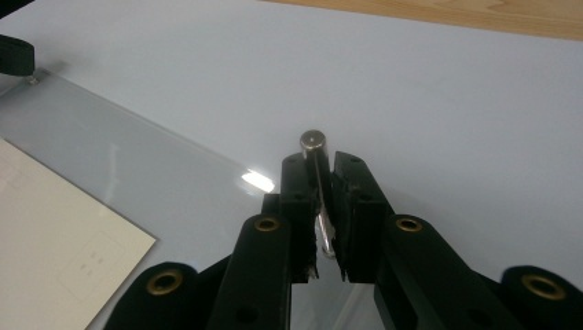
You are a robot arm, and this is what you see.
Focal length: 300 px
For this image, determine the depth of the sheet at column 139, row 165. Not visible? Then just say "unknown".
About 17.8cm.
